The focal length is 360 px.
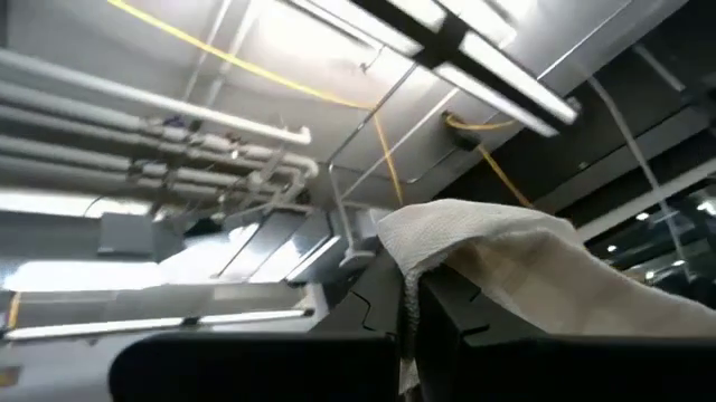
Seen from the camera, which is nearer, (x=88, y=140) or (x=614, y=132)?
(x=88, y=140)

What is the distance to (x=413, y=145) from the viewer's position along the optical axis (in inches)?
152.51

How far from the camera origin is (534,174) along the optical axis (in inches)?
156.04

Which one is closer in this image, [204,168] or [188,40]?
[188,40]

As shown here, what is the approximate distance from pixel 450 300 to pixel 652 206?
443.2 centimetres

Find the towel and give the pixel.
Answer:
[431, 241]

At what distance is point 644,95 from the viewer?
132.25 inches

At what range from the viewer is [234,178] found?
3.54 m

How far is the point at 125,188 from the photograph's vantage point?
10.572ft

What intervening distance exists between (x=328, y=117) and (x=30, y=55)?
2.02 metres

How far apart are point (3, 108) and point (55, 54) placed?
1.851 ft

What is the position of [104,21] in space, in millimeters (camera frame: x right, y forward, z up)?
(-1495, 2085, 1071)

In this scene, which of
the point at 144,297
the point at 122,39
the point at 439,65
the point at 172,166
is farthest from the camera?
the point at 144,297

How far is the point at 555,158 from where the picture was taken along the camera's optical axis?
382.0 cm

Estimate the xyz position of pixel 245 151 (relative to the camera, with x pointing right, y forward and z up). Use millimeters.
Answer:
(-1063, 3326, 496)

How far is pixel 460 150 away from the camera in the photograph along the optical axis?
4.09 metres

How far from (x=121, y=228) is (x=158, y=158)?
0.97 m

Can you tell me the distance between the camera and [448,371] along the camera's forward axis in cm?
6.5
